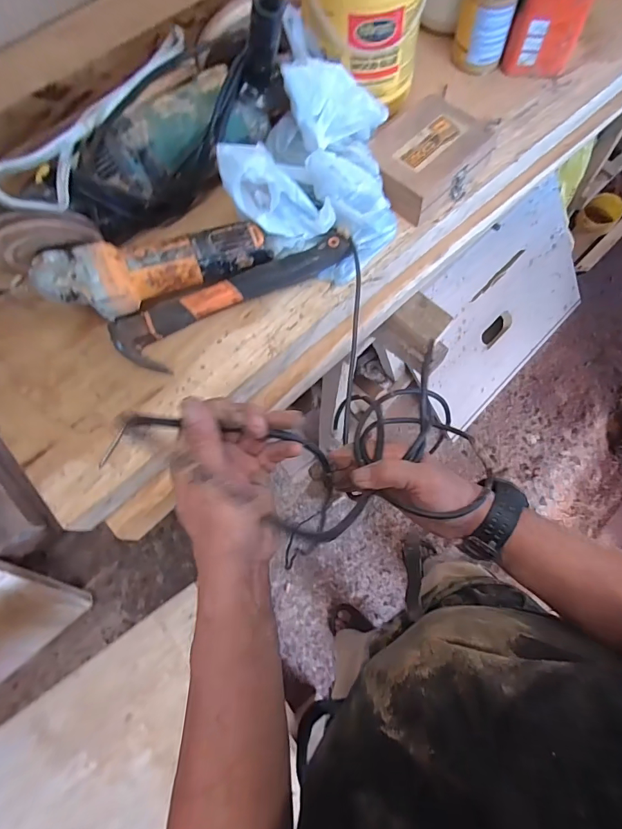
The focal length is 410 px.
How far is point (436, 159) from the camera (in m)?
0.56
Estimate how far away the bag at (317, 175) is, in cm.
53.2
